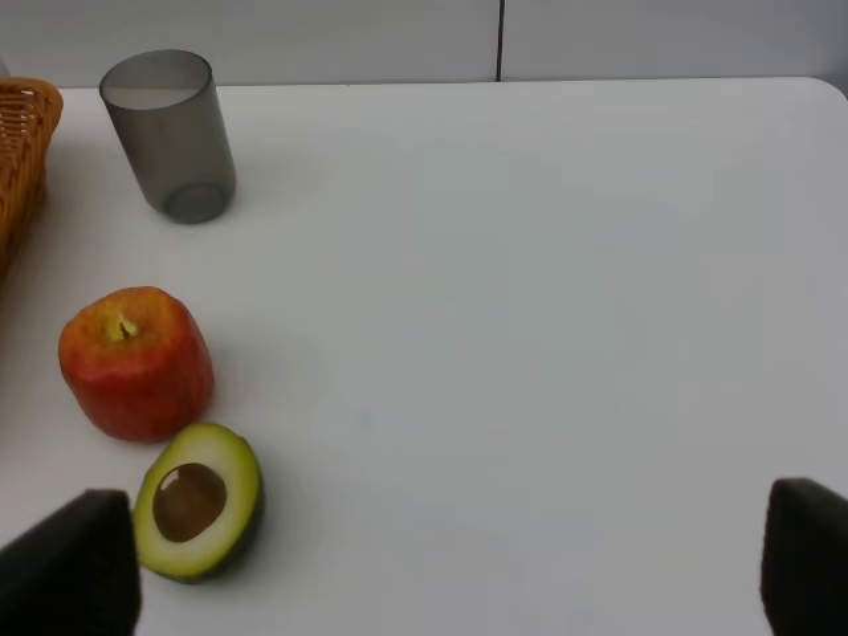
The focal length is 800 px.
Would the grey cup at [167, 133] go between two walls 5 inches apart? yep
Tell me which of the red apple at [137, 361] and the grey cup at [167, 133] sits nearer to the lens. the red apple
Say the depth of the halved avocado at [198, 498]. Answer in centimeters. ~36.9 centimeters
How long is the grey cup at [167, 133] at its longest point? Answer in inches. ~4.6 inches
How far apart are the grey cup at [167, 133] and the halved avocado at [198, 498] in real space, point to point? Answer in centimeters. ~25.5 centimeters
